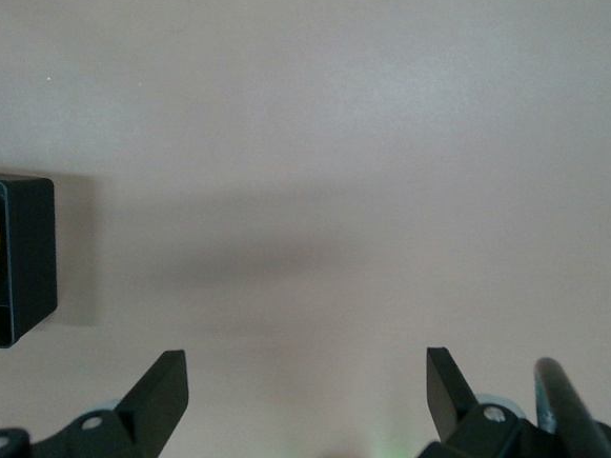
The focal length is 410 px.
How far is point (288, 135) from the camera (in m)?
0.612
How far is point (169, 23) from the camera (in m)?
0.591
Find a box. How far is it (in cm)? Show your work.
Pixel: (27, 258)
Edges: (26, 176), (26, 333)
Size in the image = 333 - 176 = 157 px
Physical size ≈ 23.3 cm
Distance = focal length · physical size / size in the image = 410 · 23.3 / 157 = 60.8 cm
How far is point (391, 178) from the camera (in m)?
0.618
